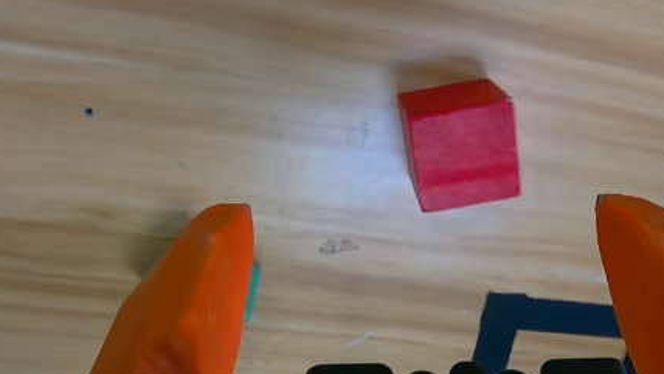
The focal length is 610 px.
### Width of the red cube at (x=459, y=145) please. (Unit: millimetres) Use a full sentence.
A gripper closing on the red cube at (x=459, y=145) needs an opening of about 42 millimetres.

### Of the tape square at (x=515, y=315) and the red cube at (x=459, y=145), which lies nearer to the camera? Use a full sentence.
Of the red cube at (x=459, y=145) and the tape square at (x=515, y=315), the one nearer the lens is the red cube.

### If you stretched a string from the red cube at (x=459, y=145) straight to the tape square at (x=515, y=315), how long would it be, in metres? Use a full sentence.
Measured in 3D, the distance from the red cube at (x=459, y=145) to the tape square at (x=515, y=315) is 0.117 metres.

